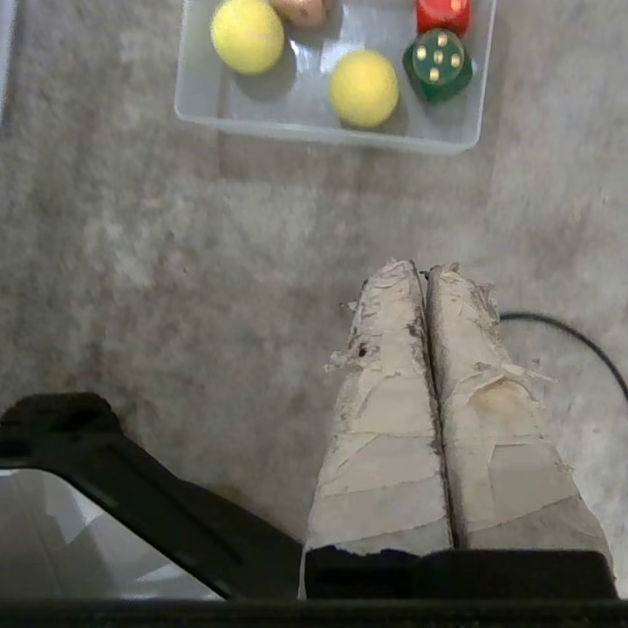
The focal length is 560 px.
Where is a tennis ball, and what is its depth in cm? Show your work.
Pixel: (245, 29)
Endpoints: (211, 37), (283, 37)
Size in the image = 283 − 211 = 72 px
Actual size ≈ 6.5 cm
Depth = focal length × actual size ÷ size in the image = 560 × 6.5 ÷ 72 = 50.6 cm
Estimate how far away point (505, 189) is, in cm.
54.7
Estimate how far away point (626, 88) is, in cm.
53.4
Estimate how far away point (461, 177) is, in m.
0.549
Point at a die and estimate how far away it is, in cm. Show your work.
Pixel: (435, 58)
Endpoints: (420, 34), (454, 96)
Size in the image = √((454 − 420)² + (96 − 34)²) = 71 px
Actual size ≈ 6.0 cm
Depth = focal length × actual size ÷ size in the image = 560 × 6.0 ÷ 71 = 47.3 cm
